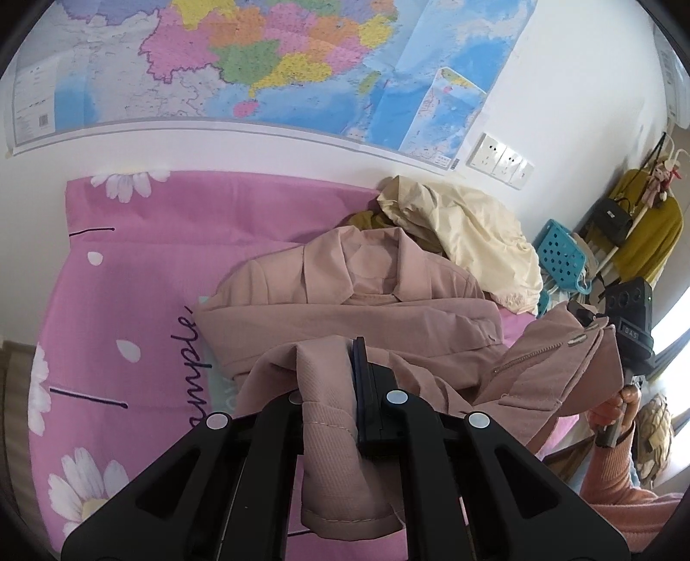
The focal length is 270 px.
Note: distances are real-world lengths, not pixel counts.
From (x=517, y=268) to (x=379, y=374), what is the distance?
0.531 metres

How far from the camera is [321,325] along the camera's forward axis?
29.1cm

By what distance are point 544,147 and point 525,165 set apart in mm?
91

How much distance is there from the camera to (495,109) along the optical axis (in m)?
0.399

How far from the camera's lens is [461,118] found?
40.9 centimetres

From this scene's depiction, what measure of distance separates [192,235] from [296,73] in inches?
11.51

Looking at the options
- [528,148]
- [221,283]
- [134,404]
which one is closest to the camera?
[134,404]

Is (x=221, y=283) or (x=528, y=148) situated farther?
(x=528, y=148)

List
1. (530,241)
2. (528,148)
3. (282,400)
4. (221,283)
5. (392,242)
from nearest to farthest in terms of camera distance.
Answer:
(282,400)
(221,283)
(392,242)
(528,148)
(530,241)

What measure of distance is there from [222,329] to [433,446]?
244 millimetres

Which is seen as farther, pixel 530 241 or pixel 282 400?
pixel 530 241

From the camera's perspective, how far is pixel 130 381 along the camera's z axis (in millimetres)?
194

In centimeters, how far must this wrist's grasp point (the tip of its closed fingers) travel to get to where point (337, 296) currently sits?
22.4

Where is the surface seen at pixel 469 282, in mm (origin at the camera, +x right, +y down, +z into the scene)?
(208, 8, 415)

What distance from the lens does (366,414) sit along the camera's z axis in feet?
0.258

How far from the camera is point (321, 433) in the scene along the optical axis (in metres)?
0.070

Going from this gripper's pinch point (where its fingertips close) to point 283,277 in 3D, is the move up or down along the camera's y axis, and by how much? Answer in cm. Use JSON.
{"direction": "up", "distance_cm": 3.5}

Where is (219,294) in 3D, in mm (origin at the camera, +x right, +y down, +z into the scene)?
(-149, 20, 288)

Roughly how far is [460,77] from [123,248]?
2.009ft

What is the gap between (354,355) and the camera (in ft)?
0.349

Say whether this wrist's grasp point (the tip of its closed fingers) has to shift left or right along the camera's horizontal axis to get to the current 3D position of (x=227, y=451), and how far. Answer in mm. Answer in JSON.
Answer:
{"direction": "left", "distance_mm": 34}

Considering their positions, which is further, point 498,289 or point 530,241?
point 530,241

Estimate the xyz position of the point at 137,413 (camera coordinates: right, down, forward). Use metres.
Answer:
(-0.208, 0.134, 0.177)

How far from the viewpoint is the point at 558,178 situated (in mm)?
611

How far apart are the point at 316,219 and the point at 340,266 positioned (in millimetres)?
138

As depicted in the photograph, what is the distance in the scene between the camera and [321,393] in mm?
81

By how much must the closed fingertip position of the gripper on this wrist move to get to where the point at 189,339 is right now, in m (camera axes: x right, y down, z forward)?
(-0.176, 0.035, 0.126)
